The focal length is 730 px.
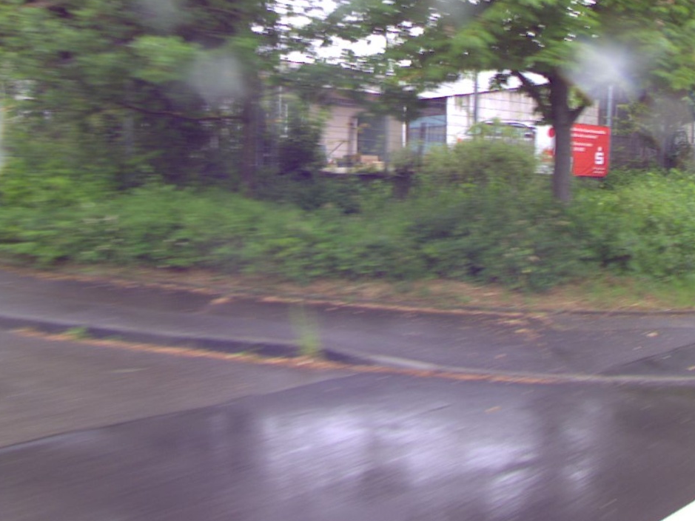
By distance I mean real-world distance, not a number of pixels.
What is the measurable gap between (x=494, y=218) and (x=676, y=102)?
12214mm

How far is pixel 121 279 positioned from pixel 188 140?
3.52 meters

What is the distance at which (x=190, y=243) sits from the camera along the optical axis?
328 inches

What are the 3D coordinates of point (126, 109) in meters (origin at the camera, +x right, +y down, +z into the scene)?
(-3.16, -2.07, 10.21)

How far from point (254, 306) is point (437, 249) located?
241 centimetres

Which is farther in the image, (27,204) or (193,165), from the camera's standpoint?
(193,165)

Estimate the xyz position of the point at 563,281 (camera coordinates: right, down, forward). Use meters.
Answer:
(2.48, 0.22, 8.65)

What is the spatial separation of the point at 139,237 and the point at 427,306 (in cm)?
336

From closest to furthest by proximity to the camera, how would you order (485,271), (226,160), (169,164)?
(485,271)
(169,164)
(226,160)

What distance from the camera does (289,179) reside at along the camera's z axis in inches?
475

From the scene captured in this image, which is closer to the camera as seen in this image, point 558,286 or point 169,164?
point 558,286

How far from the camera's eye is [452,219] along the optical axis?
8.97m

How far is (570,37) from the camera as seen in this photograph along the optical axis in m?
7.88

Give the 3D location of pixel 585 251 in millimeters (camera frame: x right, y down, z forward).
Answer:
(2967, -123, 9356)

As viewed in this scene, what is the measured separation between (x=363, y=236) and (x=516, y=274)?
178 cm

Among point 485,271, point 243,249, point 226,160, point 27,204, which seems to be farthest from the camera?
point 226,160

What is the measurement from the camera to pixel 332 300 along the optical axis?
7.96m

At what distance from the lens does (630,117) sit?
19.9 m

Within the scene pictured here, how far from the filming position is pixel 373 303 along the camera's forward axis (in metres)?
8.01

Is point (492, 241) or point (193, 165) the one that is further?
point (193, 165)

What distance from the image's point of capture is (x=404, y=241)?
8.73m

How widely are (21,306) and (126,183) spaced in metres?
3.77

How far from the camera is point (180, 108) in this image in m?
11.1
